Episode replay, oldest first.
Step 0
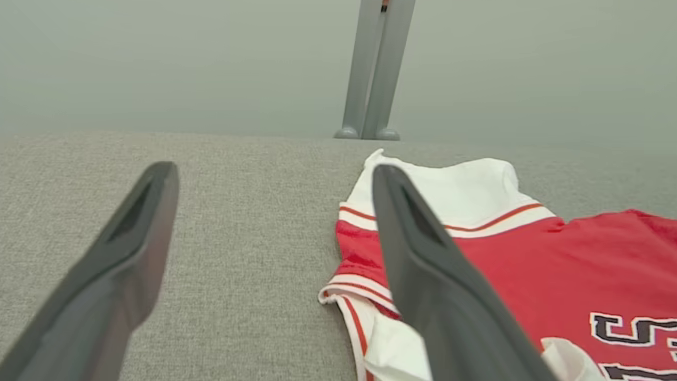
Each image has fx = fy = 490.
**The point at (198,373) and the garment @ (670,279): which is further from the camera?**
The garment @ (670,279) is farther.

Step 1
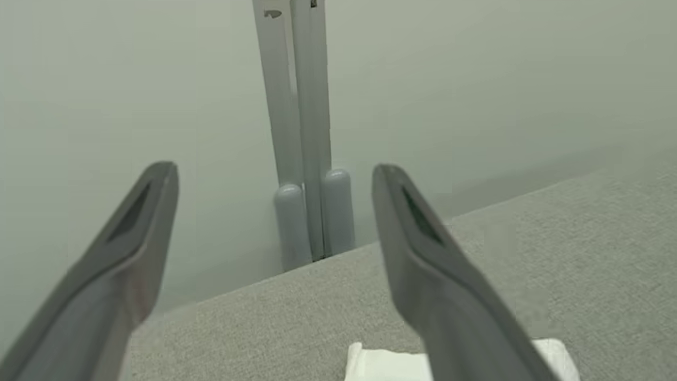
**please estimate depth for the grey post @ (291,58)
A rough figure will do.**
I'd estimate 563 mm.

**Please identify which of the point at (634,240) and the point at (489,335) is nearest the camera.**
Looks like the point at (489,335).

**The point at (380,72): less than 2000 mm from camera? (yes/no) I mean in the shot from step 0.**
yes

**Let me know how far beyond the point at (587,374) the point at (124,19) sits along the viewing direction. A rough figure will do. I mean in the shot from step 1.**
Something like 162 mm.

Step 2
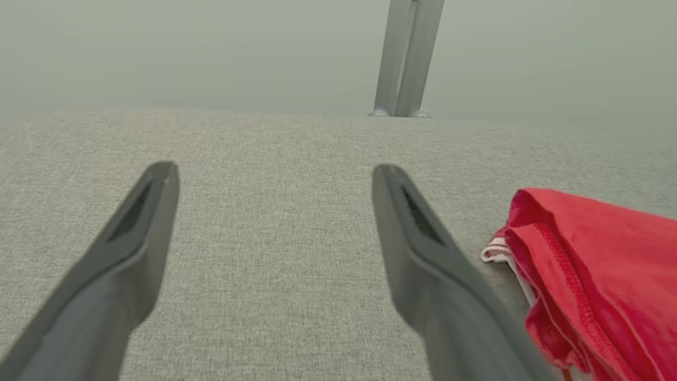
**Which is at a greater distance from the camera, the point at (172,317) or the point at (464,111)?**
I'd go with the point at (464,111).

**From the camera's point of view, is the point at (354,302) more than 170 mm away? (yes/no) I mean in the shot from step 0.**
yes

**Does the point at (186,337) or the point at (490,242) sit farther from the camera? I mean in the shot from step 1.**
It's the point at (490,242).

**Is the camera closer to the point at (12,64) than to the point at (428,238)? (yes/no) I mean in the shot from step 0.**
no

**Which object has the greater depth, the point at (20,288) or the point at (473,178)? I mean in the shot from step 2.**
Looks like the point at (473,178).

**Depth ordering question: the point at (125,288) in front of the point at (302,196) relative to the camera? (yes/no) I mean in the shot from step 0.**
yes

